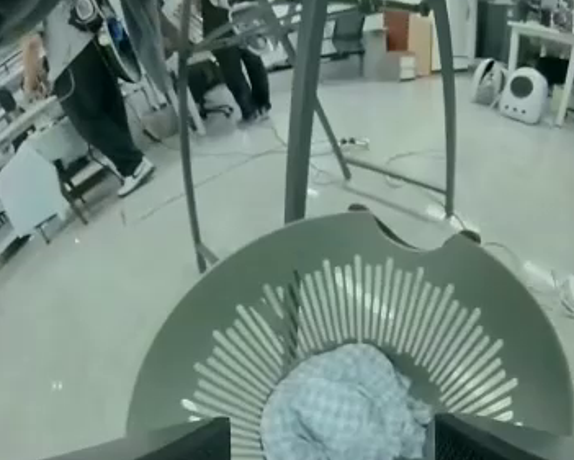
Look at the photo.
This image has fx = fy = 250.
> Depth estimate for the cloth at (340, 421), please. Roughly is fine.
0.28 meters
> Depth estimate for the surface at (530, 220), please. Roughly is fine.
0.59 meters
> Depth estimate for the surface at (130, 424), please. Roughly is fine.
0.14 meters
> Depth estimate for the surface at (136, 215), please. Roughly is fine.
1.34 meters
